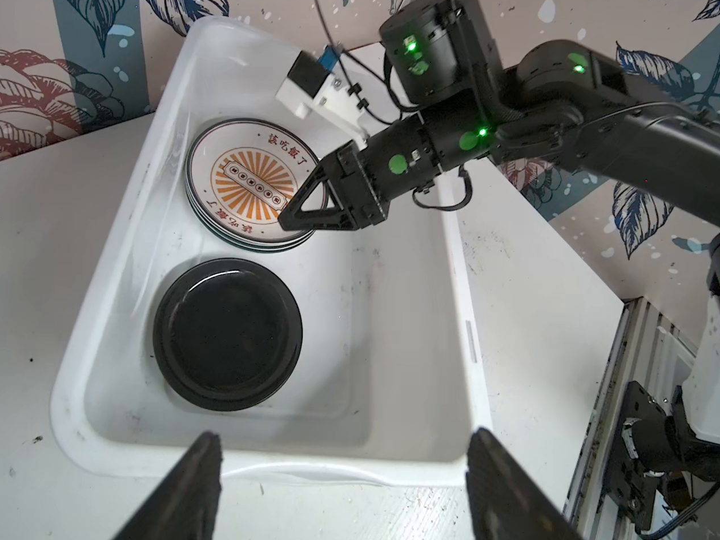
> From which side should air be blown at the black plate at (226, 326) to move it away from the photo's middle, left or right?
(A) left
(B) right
B
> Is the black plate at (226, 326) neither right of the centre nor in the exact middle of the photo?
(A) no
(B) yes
B
